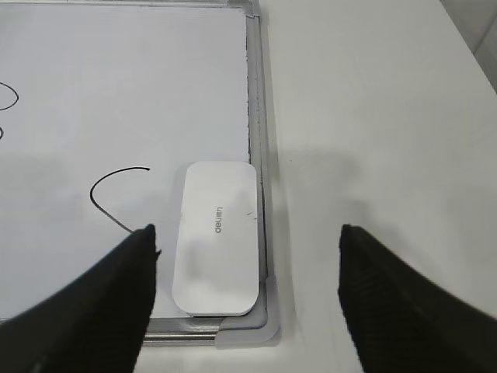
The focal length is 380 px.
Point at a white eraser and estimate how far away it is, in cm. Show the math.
Position in the image: (216, 266)
Edge pixels: (178, 238), (257, 238)
Size in pixels = 257 - 178 = 79 px
Physical size: about 6.0 cm
Depth = focal length * physical size / size in pixels = 380 * 6.0 / 79 = 28.9 cm
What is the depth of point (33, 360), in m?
0.06
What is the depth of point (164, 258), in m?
0.31
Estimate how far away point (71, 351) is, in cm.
6.8
